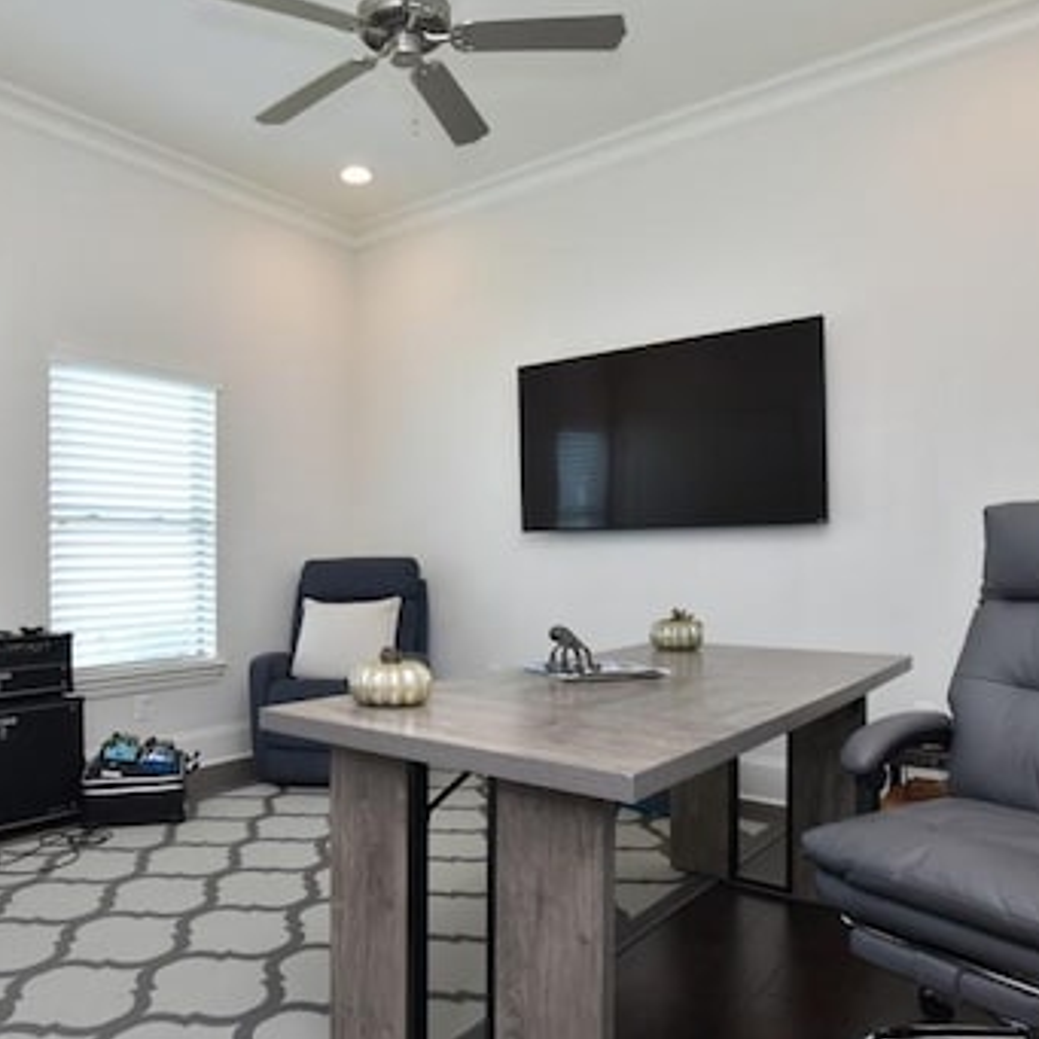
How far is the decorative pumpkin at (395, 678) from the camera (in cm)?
184.2
